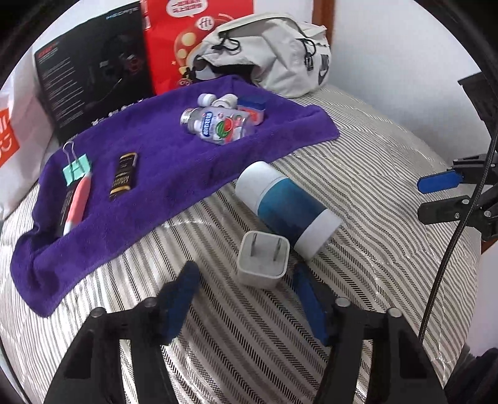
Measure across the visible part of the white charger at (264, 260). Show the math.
Actual size ≈ 2.8 cm
Edges: (237, 254), (287, 266)
Apparent size = √((287 − 237)² + (266 − 254)²) = 51 px
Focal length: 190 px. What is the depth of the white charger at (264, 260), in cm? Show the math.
Depth = focal length × actual size / apparent size = 190 × 2.8 / 51 = 10.4 cm
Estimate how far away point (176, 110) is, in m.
0.25
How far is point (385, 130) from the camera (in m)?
0.27
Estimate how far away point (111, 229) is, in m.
0.11
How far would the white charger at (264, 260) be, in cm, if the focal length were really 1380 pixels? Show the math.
Depth = focal length × actual size / apparent size = 1380 × 2.8 / 51 = 75.8 cm
